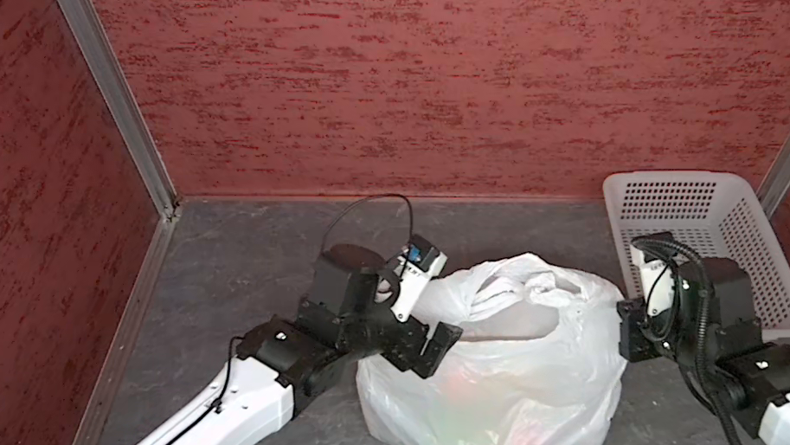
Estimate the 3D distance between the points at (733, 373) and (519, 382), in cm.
35.4
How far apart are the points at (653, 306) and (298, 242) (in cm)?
69.0
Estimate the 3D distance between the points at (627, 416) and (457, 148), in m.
0.560
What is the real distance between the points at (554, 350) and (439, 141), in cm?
47.6
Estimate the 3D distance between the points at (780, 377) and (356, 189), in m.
0.867
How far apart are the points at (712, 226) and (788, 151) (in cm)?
19.1
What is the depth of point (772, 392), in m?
0.548
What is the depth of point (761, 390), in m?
0.560
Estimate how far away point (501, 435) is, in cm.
84.2
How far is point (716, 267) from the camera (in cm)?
62.5
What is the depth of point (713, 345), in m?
0.612
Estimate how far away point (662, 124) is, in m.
1.130
